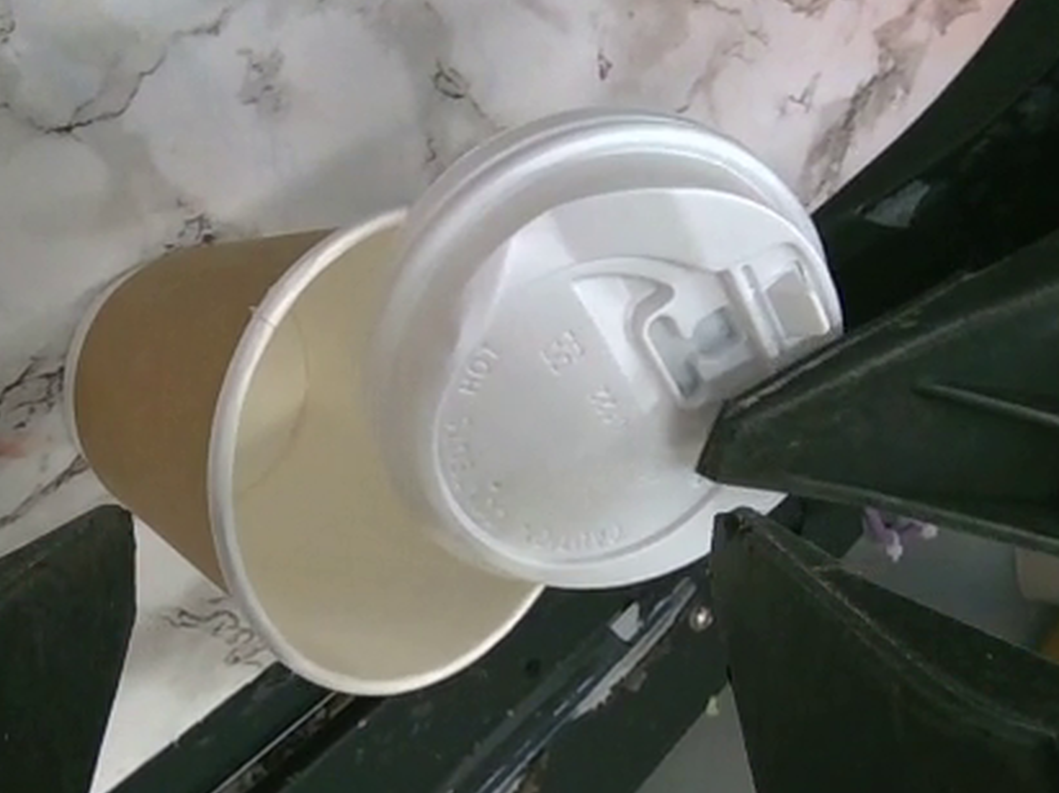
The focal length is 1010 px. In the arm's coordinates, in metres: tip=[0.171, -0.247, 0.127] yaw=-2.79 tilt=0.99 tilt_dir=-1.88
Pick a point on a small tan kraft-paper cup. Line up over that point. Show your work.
Small tan kraft-paper cup: at (163, 420)
Where the gripper would land: (96, 431)
Offset right in the image ≈ -0.015 m (measured parallel to the ground, though from here the point appears right of the landing spot)
Offset up in the image ≈ 0.012 m
Image right, in the arm's axes = (cos(yaw), sin(yaw)) = (cos(-2.79), sin(-2.79)) = (-0.939, -0.344)
Image up, in the arm's axes = (-sin(yaw), cos(yaw)) = (0.344, -0.939)
Move = offset right × image right + offset up × image up = -0.015 × (-0.939, -0.344) + 0.012 × (0.344, -0.939) = (0.018, -0.006) m
Goal = tip + move = (0.171, -0.247) + (0.018, -0.006) = (0.189, -0.253) m
Length of the move = √(0.018² + (-0.006)²) = 0.019 m
Lined up to begin with (within 0.02 m)? 0.019 < 0.02, so yes
